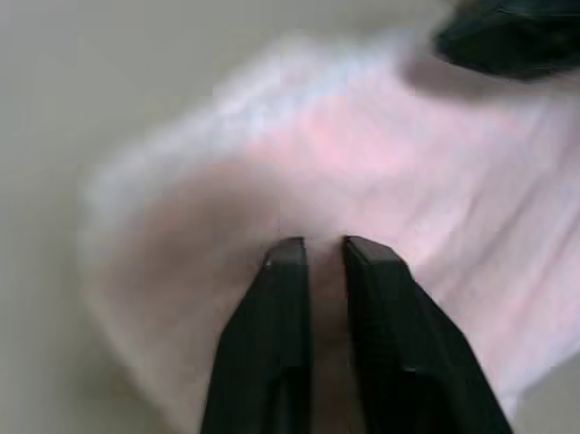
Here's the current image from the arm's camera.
### Is point (453, 299) less than 3 in away from where the picture was taken?
No.

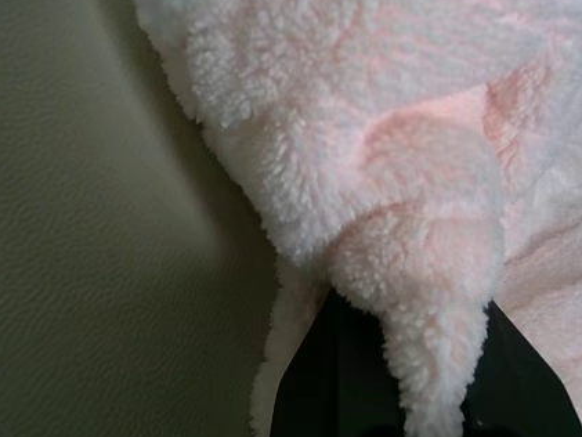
### Is point (432, 177) less than 5 in away from where the picture was taken?
Yes.

